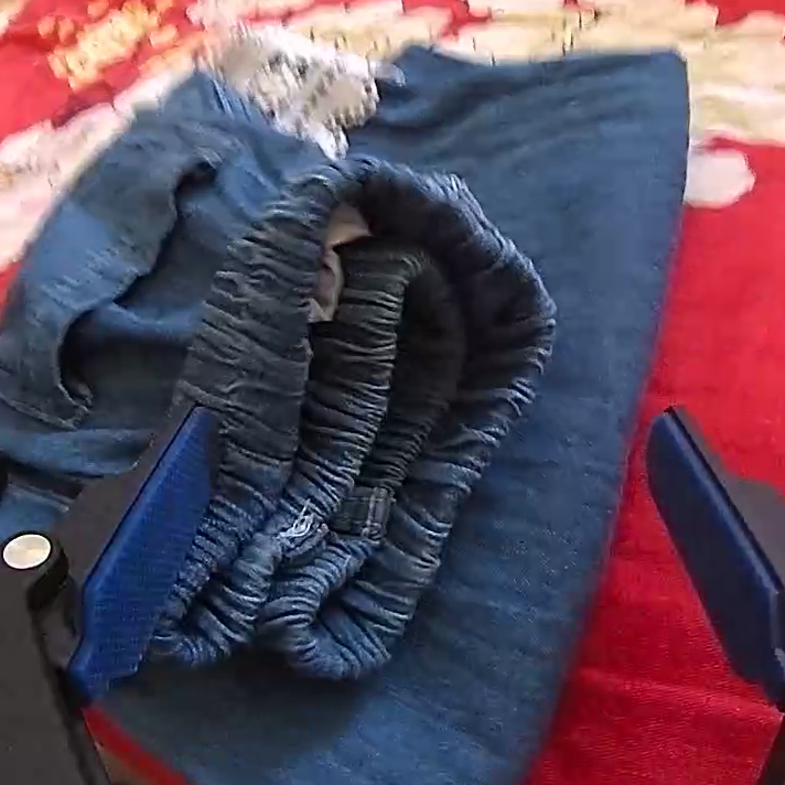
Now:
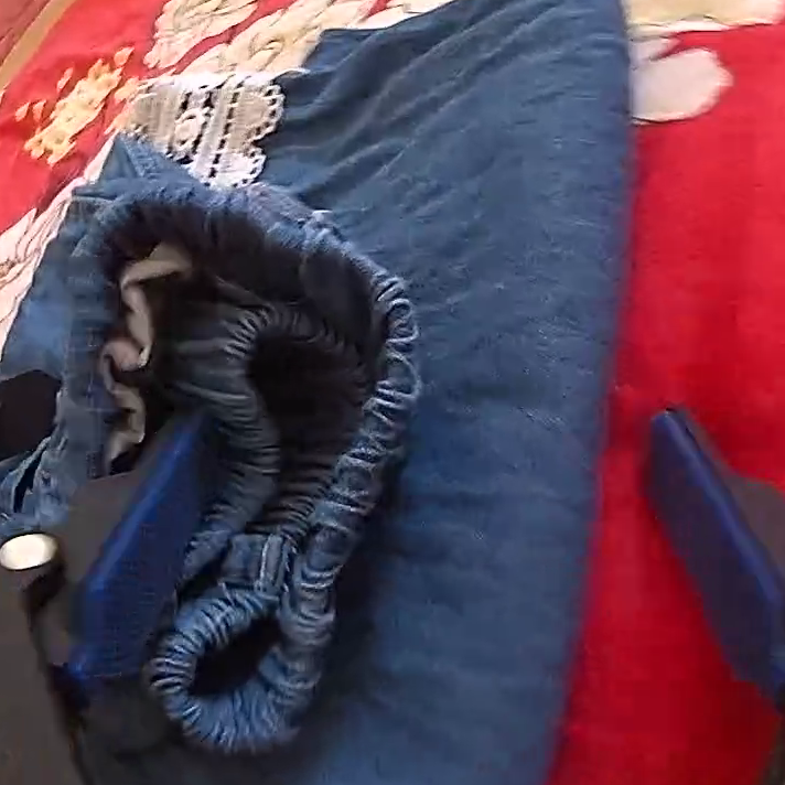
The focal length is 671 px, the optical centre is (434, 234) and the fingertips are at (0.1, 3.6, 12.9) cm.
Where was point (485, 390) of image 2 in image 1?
[550, 379]
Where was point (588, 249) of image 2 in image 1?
[644, 291]
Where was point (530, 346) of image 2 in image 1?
[592, 352]
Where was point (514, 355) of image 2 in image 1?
[577, 357]
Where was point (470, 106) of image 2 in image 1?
[554, 153]
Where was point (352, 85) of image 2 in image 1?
[449, 104]
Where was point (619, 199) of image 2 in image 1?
[669, 257]
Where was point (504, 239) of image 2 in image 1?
[578, 268]
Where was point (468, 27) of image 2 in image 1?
[558, 83]
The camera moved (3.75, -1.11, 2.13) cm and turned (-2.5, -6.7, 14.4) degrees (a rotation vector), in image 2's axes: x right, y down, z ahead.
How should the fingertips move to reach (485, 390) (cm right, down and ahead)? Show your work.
Same point in image 1: (550, 379)
Lens distortion: small
With the camera's turn undone = (550, 379) rotated by (2.5, 6.7, -14.4) degrees = (661, 309)
Disparity in x = 661 − 485 = 176 px
Pixels from centre = 661 − 434 = 227 px
Depth = (focal length × move right − pixels from centre × move ahead) ÷ disparity = (671 × 3.75 − 227 × 2.13) ÷ 176 = (2516.25 − 483.51) ÷ 176 = 2032.74 ÷ 176 = 11.5 cm
Right of the camera = (x − centre x) × depth ÷ focal length = (485 − 434) × 11.5 ÷ 671 = 0.9 cm
Down from the camera = (y − centre y) × depth ÷ focal length = (390 − 234) × 11.5 ÷ 671 = 2.7 cm
From the fingertips = (right, down, depth) − fingertips = (0.9, 2.7, 11.5) − (0.1, 3.6, 12.9) = (0.8, -0.9, -1.4) cm
Between the fingers? maybe
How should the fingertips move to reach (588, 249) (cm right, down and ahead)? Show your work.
Same point in image 1: (644, 291)
Lens distortion: small
With the camera's turn undone = (644, 291) rotated by (2.5, 6.7, -14.4) degrees = (737, 197)
Disparity in x = 737 − 588 = 149 px
Pixels from centre = 737 − 434 = 303 px
Depth = (focal length × move right − pixels from centre × move ahead) ÷ disparity = (671 × 3.75 − 303 × 2.13) ÷ 149 = (2516.25 − 645.39) ÷ 149 = 1870.86 ÷ 149 = 12.6 cm
Right of the camera = (x − centre x) × depth ÷ focal length = (588 − 434) × 12.6 ÷ 671 = 2.9 cm
Down from the camera = (y − centre y) × depth ÷ focal length = (249 − 234) × 12.6 ÷ 671 = 0.3 cm
From the fingertips = (right, down, depth) − fingertips = (2.9, 0.3, 12.6) − (0.1, 3.6, 12.9) = (2.8, -3.3, -0.3) cm
Between the fingers? no
